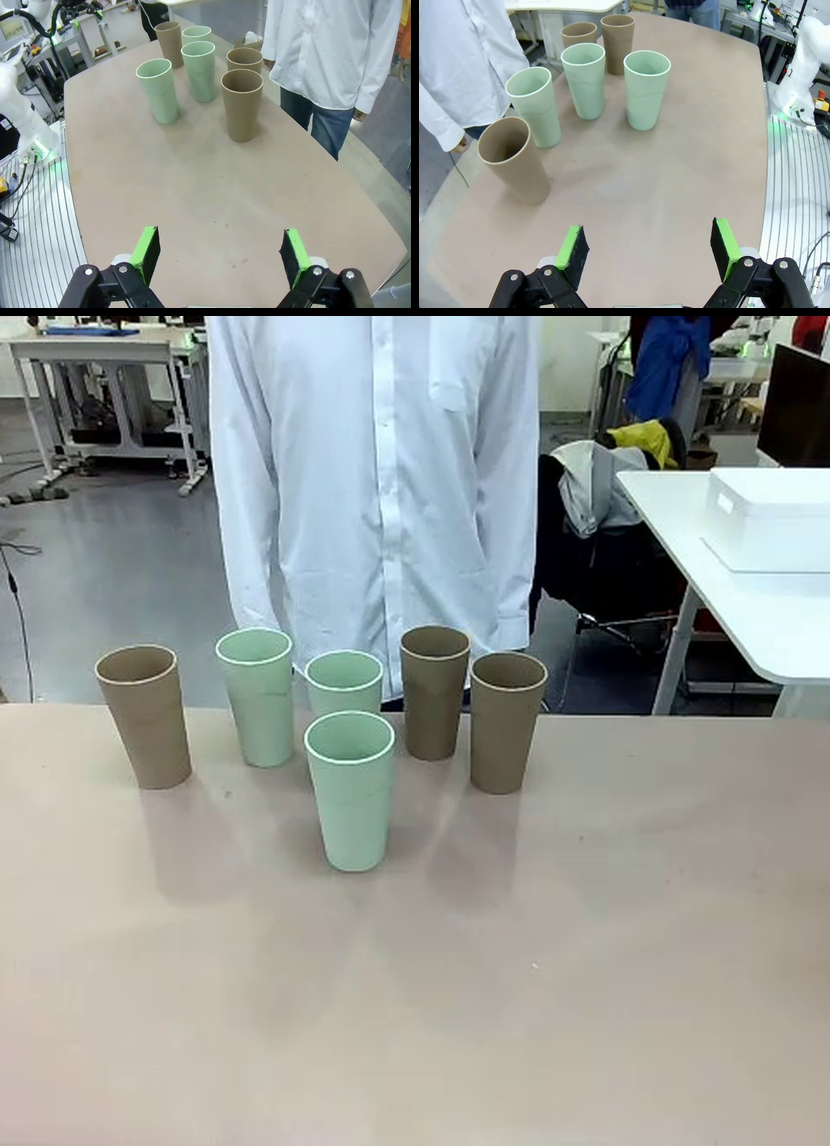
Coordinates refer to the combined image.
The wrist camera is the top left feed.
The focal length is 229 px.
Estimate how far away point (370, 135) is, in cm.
165.0
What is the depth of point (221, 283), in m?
0.38
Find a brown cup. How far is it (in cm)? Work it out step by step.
Position in the image: (242, 104)
Endpoints: (224, 105), (259, 105)
Size in the image = 259 - 224 = 35 px
Real size ≈ 7.3 cm
Depth = focal length * real size / size in the image = 229 * 7.3 / 35 = 47.8 cm
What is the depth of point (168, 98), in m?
0.56
